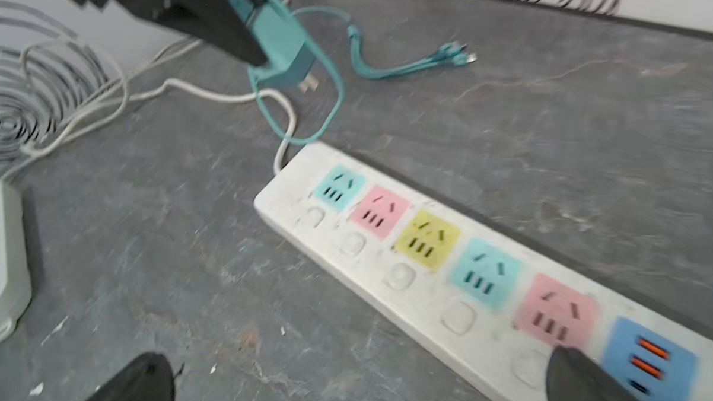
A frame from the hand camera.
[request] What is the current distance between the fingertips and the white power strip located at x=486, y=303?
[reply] 6.2 inches
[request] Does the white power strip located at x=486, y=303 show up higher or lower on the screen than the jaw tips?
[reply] higher
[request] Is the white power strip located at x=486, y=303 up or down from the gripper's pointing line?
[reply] down
